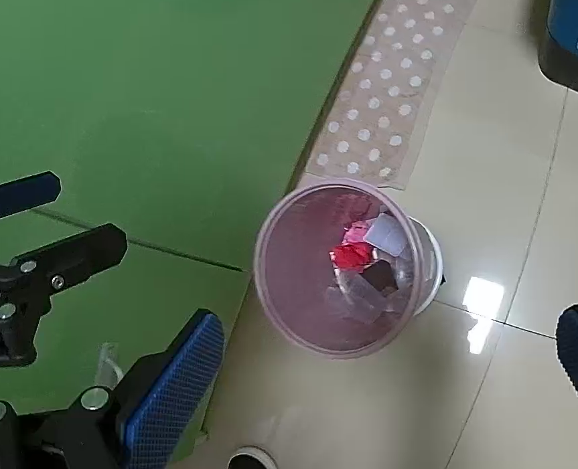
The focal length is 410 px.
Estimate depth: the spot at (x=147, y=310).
About 21.0 inches from the camera.

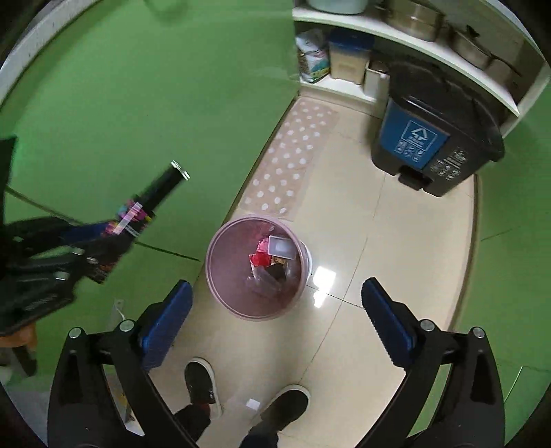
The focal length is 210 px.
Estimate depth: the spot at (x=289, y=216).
About 28.4 inches from the camera.

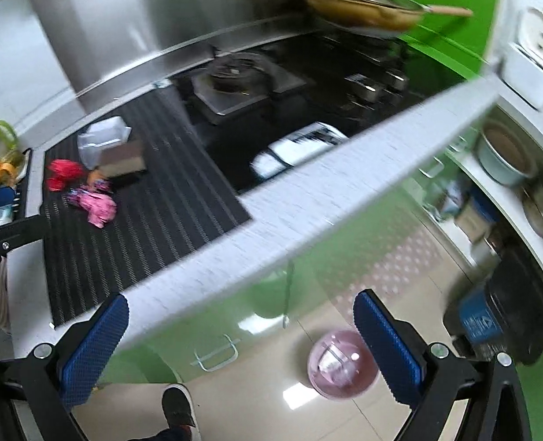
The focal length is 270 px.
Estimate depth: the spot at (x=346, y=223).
About 13.8 inches from the camera.

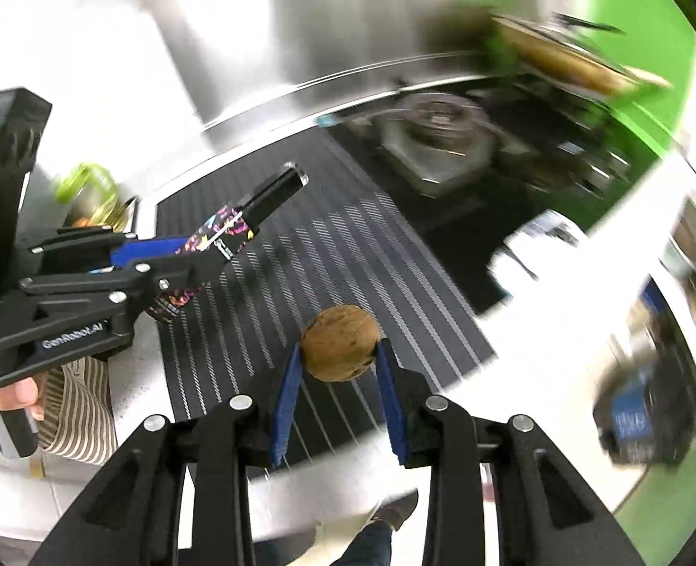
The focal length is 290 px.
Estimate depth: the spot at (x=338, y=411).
About 8.8 inches from the camera.

